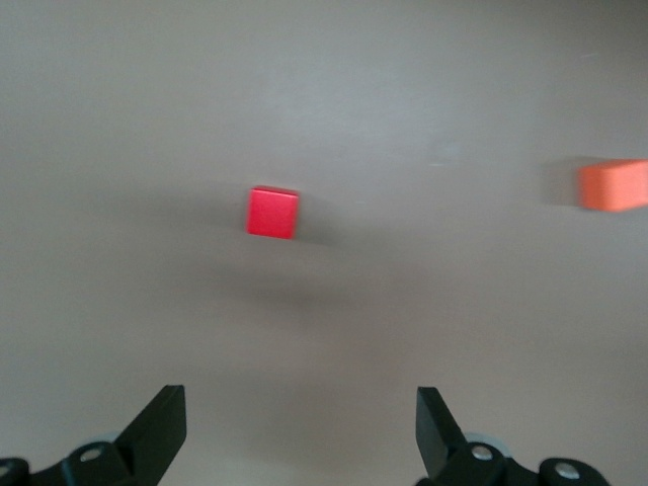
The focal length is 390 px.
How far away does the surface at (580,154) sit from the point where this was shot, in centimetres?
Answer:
46.6 centimetres.
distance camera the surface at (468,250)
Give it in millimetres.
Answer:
488 millimetres.
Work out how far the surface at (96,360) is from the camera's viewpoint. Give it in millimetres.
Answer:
503 millimetres.
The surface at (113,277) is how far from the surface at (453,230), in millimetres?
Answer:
420 millimetres.
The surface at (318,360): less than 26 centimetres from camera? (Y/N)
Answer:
N.
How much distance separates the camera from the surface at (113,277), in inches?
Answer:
18.8 inches.
